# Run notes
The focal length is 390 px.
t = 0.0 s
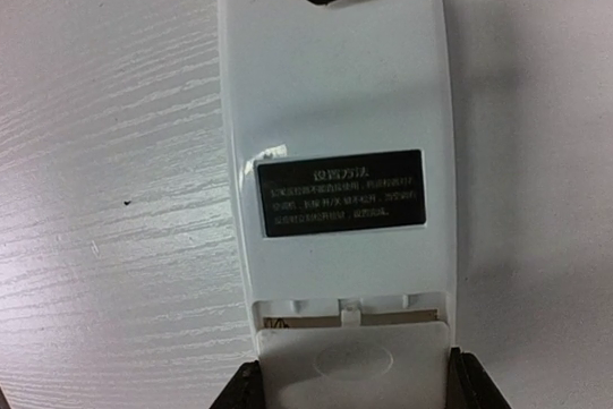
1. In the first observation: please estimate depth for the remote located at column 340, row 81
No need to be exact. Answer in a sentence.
Measured from the camera, the remote located at column 340, row 81 is 8 cm away.
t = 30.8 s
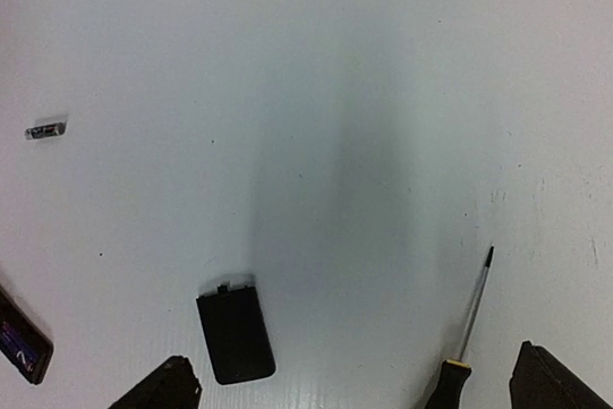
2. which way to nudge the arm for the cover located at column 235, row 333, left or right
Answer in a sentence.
Compared with the jaws, the cover located at column 235, row 333 is off to the left.
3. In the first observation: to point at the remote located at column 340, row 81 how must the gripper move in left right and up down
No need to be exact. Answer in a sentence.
Getting the TCP in line with the remote located at column 340, row 81 takes 0 cm left and 7 cm up.
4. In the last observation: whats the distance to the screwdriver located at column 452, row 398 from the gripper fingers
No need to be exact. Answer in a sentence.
The straight-line distance between the gripper tips and the screwdriver located at column 452, row 398 is 14 cm.
